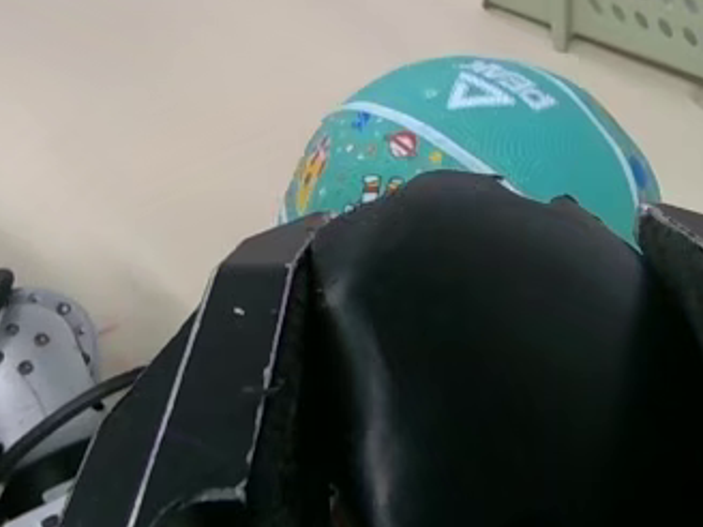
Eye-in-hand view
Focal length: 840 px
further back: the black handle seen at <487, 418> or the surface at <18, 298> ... the surface at <18, 298>
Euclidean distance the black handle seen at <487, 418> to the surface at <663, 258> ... 30 mm
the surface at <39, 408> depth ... 327 mm
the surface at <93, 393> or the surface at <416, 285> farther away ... the surface at <93, 393>
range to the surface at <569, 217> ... 86 mm
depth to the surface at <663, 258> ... 86 mm
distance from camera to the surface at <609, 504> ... 68 mm
